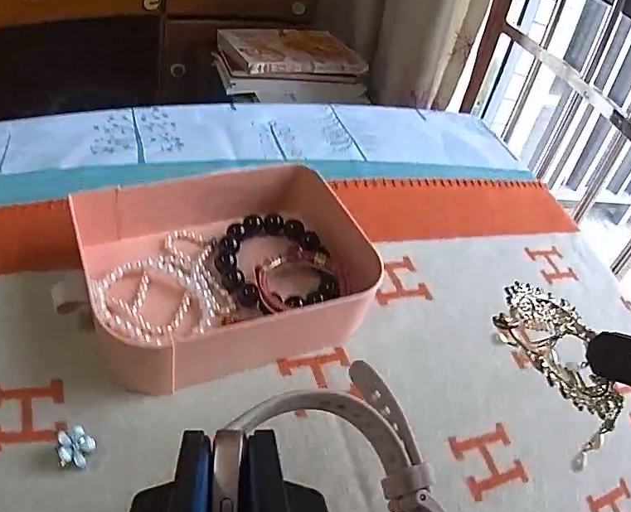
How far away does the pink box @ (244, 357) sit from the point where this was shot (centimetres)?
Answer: 28 centimetres.
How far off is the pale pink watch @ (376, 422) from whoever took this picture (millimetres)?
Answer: 135 millimetres.
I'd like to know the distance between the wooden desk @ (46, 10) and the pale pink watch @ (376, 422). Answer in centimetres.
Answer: 108 centimetres.
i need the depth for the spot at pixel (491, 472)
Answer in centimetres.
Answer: 28 centimetres.
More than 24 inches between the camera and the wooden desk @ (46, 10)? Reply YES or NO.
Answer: YES.
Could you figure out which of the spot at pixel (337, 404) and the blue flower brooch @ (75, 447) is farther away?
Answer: The blue flower brooch @ (75, 447).
